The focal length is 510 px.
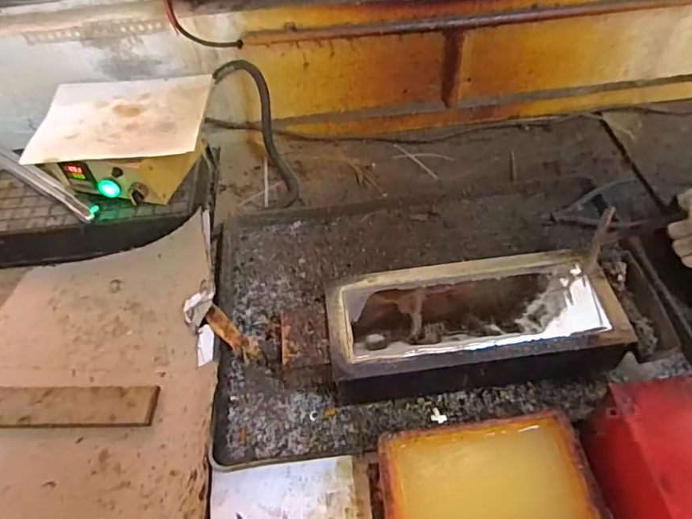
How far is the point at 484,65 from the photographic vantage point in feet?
3.044

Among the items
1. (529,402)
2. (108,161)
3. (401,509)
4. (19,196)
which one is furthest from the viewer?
(19,196)

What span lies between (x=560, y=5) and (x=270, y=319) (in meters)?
0.710

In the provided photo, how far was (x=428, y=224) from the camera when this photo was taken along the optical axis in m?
0.802

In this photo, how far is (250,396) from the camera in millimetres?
643

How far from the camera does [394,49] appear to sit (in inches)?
35.24

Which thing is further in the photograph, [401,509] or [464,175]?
[464,175]

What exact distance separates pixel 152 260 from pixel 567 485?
64.0 cm

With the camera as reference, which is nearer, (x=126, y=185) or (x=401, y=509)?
(x=401, y=509)

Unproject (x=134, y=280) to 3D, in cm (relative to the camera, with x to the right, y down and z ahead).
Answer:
(-32.5, 3.2, 80.0)

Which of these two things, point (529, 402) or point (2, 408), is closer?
point (529, 402)

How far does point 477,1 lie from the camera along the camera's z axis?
84.9 cm

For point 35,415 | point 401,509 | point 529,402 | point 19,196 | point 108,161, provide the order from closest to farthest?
point 401,509
point 529,402
point 35,415
point 108,161
point 19,196

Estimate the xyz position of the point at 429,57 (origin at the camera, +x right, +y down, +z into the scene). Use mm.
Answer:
(150, -361, 910)

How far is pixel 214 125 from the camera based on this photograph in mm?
978

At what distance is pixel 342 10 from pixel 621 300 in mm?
612

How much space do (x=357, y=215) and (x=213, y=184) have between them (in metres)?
0.282

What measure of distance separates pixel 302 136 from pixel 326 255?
31.8 cm

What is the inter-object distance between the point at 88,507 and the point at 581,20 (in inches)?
40.81

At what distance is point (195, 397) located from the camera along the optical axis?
65.4cm

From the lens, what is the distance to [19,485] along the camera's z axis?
62.8 centimetres

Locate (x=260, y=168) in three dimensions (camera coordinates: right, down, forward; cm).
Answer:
(-15.6, -16.6, 94.5)

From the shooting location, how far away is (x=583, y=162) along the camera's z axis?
89.8cm
